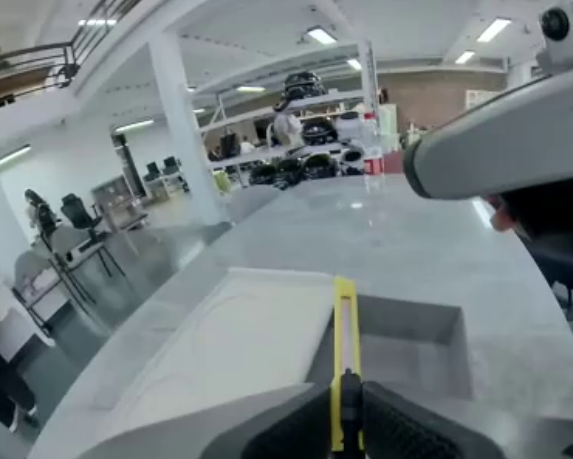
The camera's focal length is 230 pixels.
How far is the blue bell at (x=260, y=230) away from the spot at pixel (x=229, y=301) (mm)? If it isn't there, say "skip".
skip

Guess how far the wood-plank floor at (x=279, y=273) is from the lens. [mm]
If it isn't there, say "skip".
skip

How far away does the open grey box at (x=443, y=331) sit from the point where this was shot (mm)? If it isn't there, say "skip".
Roughly 183mm.

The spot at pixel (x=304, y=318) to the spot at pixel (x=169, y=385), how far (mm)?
Roughly 128mm.

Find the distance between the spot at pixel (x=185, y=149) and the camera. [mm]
Roughly 2732mm.

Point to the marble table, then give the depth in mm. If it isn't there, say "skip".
(x=360, y=230), 478mm

